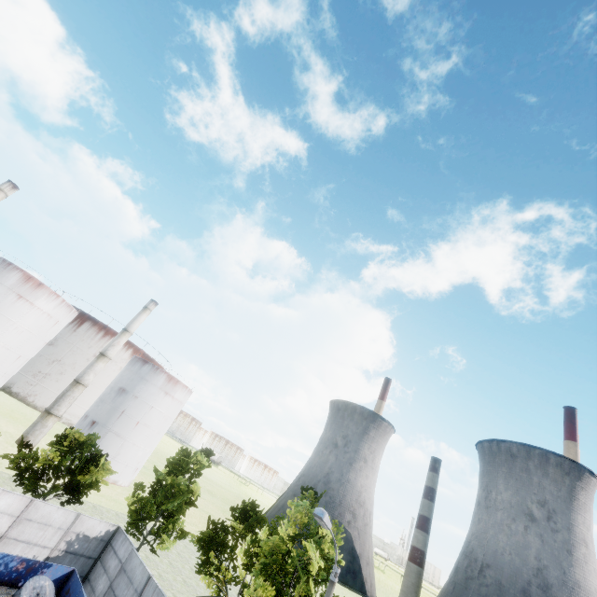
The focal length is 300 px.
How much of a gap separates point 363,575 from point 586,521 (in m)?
51.9

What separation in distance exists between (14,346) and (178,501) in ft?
111

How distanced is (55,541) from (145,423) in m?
33.8

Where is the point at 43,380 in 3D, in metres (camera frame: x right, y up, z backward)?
(-59.56, -19.06, -69.69)

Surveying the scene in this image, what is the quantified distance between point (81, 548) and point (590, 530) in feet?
305

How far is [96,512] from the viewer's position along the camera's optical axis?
32.0m

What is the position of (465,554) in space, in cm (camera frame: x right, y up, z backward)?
(3741, -5721, -6669)

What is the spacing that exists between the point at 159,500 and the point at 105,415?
33678 mm

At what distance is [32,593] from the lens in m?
13.7

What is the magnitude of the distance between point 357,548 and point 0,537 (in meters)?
88.9

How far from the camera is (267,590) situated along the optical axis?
13109 millimetres

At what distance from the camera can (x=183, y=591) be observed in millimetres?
26156

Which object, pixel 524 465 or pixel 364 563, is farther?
pixel 364 563

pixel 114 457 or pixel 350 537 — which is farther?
pixel 350 537

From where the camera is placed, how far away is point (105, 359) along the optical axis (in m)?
46.0

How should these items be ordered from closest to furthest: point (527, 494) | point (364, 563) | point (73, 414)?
point (527, 494)
point (73, 414)
point (364, 563)

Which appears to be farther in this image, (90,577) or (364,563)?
(364,563)

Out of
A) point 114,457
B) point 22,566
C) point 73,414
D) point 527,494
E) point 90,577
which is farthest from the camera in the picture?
point 73,414

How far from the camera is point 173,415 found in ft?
176

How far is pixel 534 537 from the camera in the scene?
60.7 m

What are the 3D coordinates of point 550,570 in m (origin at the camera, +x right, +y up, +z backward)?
(48.05, -51.78, -56.84)

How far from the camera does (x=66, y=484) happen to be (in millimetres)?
21062

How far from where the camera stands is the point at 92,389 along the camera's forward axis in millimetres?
74688
